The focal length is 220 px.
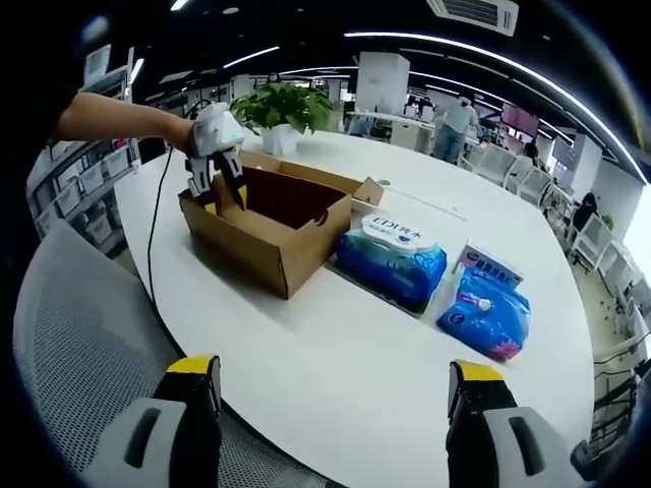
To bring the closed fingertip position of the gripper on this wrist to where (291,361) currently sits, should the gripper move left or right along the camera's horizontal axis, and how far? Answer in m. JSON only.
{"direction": "left", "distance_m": 0.059}

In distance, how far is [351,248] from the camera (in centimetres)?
29.0

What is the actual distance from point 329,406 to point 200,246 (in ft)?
1.106

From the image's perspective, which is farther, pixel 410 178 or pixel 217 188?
pixel 410 178

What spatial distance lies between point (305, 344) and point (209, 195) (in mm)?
272

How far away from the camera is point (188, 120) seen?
0.734 ft

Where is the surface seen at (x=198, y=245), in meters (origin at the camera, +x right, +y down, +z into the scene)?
(-0.254, -0.029, 0.340)

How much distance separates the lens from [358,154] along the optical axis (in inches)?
31.30

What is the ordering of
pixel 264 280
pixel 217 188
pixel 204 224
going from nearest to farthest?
1. pixel 264 280
2. pixel 204 224
3. pixel 217 188

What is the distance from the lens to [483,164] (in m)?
1.654

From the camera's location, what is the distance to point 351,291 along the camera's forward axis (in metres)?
0.289

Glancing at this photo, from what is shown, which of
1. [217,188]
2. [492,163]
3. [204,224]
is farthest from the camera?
[492,163]

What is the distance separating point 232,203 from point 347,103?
18.441 ft

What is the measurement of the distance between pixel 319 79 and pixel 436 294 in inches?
255.01

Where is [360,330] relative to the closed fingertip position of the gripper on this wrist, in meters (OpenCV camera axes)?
(0.018, 0.028, 0.118)

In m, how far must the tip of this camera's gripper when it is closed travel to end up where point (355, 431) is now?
0.114

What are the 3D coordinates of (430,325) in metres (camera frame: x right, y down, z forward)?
(0.123, 0.085, 0.252)

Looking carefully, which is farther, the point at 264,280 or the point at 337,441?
the point at 264,280

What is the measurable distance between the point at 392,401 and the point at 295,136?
2.873 feet

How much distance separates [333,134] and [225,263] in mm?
1112

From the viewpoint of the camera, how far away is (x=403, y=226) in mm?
293

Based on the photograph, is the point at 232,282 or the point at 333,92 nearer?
the point at 232,282

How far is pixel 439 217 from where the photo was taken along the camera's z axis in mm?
461

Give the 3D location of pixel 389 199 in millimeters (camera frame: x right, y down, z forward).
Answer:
(130, -149, 499)

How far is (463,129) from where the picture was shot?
2004 millimetres

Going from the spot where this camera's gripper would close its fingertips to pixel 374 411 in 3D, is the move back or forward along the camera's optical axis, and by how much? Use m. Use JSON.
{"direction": "forward", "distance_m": 0.048}

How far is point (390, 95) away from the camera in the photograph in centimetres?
391.7
